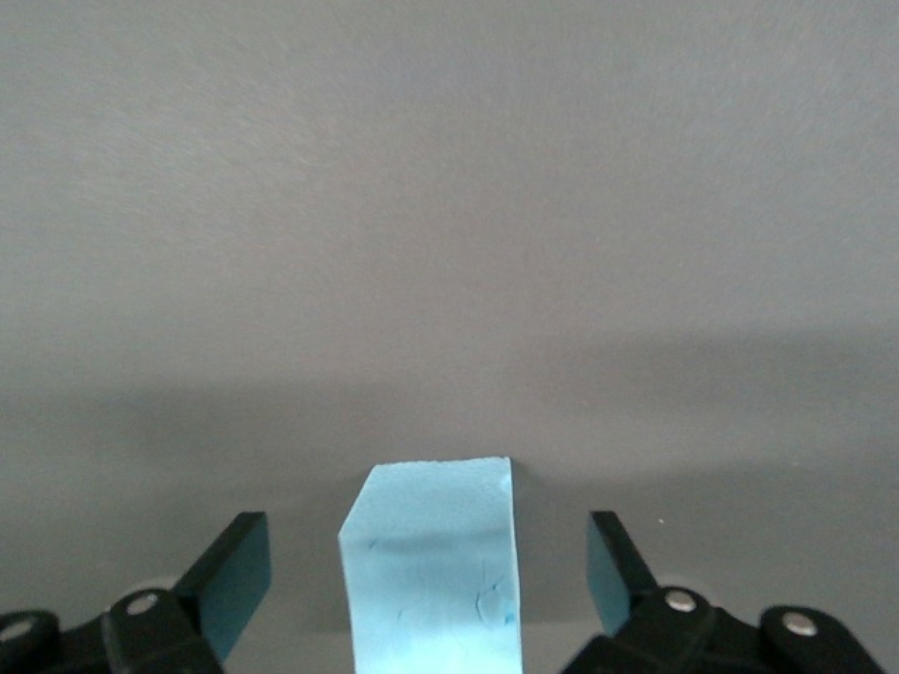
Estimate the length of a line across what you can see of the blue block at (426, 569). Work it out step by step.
Real size ≈ 5.5 cm
Edges: (345, 574), (517, 565)
Apparent size = √((517 - 345)² + (574 - 565)²) = 172 px
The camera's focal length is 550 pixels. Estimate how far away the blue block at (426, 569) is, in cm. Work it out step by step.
Depth = focal length · real size / apparent size = 550 · 5.5 / 172 = 17.6 cm
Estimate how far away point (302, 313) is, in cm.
21.7
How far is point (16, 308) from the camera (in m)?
0.220
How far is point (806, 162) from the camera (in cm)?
20.1
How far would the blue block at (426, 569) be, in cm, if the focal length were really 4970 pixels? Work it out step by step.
Depth = focal length · real size / apparent size = 4970 · 5.5 / 172 = 158.9 cm
